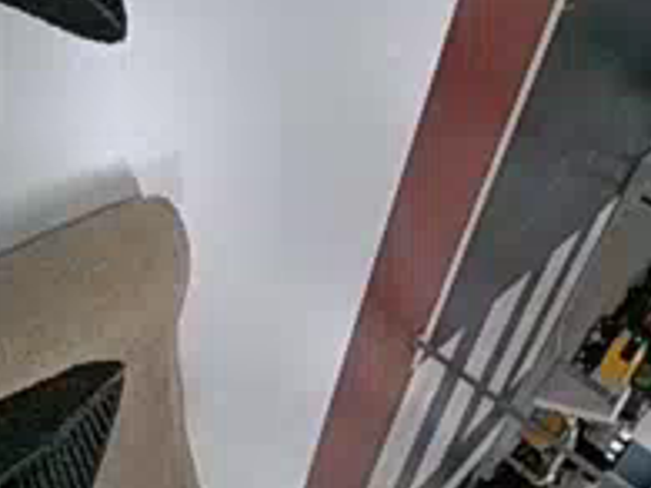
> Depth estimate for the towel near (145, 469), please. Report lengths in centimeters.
50.2
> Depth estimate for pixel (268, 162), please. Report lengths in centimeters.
43.9
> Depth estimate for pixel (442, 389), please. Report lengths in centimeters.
459.7
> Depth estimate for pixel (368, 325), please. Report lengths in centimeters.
310.0
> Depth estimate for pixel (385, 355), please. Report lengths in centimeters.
345.4
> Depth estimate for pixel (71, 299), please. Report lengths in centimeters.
35.6
